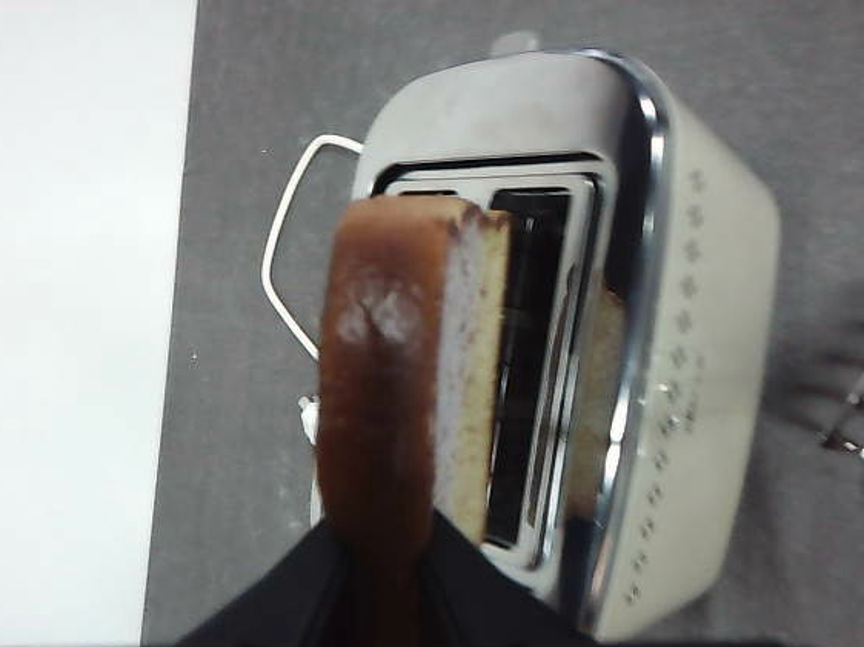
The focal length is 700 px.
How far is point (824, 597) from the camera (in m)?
0.355
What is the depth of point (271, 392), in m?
0.656
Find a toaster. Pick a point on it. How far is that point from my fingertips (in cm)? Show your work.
Where the fingertips would meet: pixel (389, 537), depth ~ 12.3 cm
Toaster: pixel (637, 315), depth ~ 24.5 cm
Forward = object depth - fingertip depth = 24.5 - 12.3 = 12.2 cm
Right of the fingertips ~ 8.8 cm
Down from the fingertips ~ -4.9 cm
Total distance = sqrt(forward**2 + right**2 + down**2) = sqrt(12.2**2 + 8.8**2 + (-4.9)**2) = 15.8 cm
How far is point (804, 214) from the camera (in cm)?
37.1
